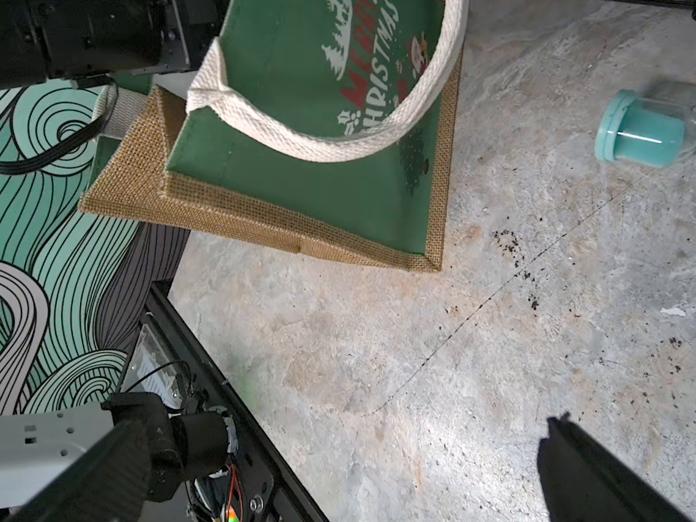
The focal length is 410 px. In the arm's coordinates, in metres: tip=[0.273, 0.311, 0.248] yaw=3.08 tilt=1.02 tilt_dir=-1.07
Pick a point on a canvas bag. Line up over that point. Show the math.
Canvas bag: pixel (307, 155)
Where the gripper would land: (581, 396)
Gap right in the image ≈ -0.060 m
Gap up in the image ≈ 0.107 m
Image right, in the arm's axes = (cos(yaw), sin(yaw)) = (cos(3.08), sin(3.08)) = (-0.998, 0.062)
Image up, in the arm's axes = (-sin(yaw), cos(yaw)) = (-0.062, -0.998)
Move = gap right × image right + gap up × image up = -0.060 × (-0.998, 0.062) + 0.107 × (-0.062, -0.998) = (0.053, -0.111) m
Goal = tip + move = (0.273, 0.311) + (0.053, -0.111) = (0.326, 0.200) m
Length of the move = √(0.053² + (-0.111)²) = 0.123 m
Lined up already (within 0.02 m)? 0.123 ≥ 0.02, so no
